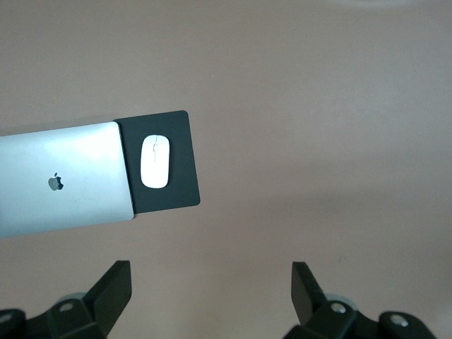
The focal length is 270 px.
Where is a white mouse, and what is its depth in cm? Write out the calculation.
Pixel: (156, 145)
Opposite edges: (155, 135), (155, 188)
Span in pixels = 188 - 135 = 53 px
Real span ~ 11.2 cm
Depth = focal length * real span / span in pixels = 270 * 11.2 / 53 = 57.1 cm
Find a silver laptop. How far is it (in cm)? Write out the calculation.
Pixel: (63, 176)
Opposite edges: (53, 130), (67, 227)
Span in pixels = sqrt((67 - 53)**2 + (227 - 130)**2) = 98 px
Real span ~ 20.8 cm
Depth = focal length * real span / span in pixels = 270 * 20.8 / 98 = 57.3 cm
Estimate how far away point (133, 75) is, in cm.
57.1
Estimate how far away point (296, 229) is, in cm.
62.5
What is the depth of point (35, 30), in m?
0.551
